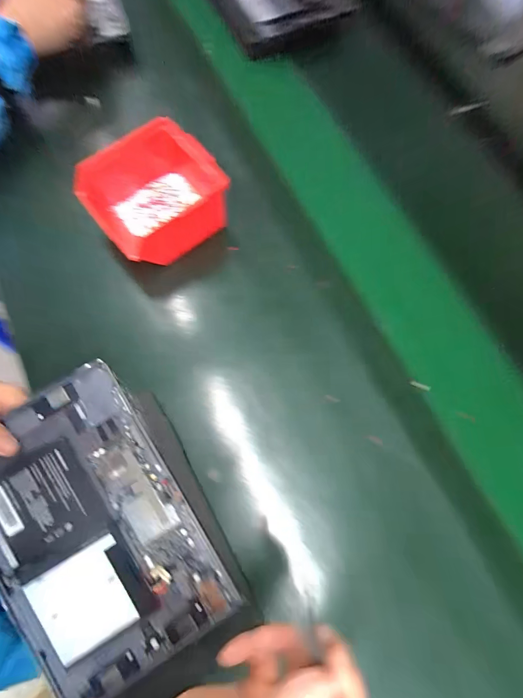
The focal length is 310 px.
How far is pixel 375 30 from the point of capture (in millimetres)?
599

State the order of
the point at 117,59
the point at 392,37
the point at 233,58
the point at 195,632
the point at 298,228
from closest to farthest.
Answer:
the point at 195,632 → the point at 298,228 → the point at 117,59 → the point at 233,58 → the point at 392,37

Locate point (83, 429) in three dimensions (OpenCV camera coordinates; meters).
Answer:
(-0.168, 0.078, 0.271)

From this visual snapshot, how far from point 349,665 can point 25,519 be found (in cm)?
27.4

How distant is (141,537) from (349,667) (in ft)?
0.614

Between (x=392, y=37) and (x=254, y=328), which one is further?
(x=392, y=37)

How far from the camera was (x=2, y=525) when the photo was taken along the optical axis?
0.240m

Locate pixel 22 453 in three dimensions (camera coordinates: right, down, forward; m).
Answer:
(-0.217, 0.096, 0.255)

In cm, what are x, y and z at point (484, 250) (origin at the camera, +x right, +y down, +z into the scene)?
(48.8, -20.6, 77.8)

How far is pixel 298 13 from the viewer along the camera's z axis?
54.9 centimetres

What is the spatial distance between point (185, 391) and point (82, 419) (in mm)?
300

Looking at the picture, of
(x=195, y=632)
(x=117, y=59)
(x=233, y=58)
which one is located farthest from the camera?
(x=233, y=58)

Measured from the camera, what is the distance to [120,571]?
0.815 feet

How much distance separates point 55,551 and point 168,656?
13.3 cm

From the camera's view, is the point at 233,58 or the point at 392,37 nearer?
the point at 233,58

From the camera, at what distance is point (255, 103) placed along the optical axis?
0.651 m

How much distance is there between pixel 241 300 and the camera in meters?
0.478

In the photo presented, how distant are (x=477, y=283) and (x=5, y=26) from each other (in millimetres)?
974

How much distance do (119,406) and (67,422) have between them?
0.050 metres

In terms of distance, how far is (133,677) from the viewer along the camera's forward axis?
22.6 centimetres

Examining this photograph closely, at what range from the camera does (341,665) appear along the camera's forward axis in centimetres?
15.3

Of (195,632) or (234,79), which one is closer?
(195,632)

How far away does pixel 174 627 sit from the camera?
243 millimetres
